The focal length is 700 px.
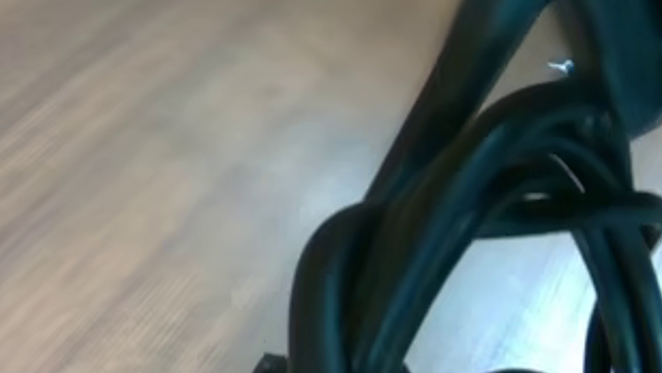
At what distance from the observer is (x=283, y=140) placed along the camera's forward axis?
1.317 feet

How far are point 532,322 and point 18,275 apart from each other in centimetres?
28.2

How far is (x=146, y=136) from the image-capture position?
0.371 metres

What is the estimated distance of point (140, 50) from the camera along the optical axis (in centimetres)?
39.0

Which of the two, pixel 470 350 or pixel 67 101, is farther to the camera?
pixel 470 350

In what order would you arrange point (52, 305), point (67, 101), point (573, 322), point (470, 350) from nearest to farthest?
point (52, 305), point (67, 101), point (470, 350), point (573, 322)

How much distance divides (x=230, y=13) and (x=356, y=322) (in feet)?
1.203

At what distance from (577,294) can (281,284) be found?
0.634 ft

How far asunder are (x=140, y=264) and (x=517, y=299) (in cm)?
22.0

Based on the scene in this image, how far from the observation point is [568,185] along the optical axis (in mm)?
120

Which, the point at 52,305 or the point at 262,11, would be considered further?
the point at 262,11

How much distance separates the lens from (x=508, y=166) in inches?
4.07

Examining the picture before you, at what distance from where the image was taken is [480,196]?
0.320 ft

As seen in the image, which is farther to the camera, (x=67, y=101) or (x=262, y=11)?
(x=262, y=11)

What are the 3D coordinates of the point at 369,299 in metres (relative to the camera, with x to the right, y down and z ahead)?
(0.005, 0.014, 0.085)

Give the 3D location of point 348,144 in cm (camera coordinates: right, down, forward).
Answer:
(1.0, -2.6, 41.7)

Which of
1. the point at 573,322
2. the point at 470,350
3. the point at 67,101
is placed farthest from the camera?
the point at 573,322

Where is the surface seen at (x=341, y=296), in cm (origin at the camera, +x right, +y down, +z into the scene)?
(0.1, 1.3, 8.5)

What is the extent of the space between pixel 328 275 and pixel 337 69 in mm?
362

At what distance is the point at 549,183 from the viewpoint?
11.5 cm

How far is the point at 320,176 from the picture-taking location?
40.1cm

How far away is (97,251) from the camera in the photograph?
1.106ft

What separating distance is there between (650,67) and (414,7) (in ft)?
1.176
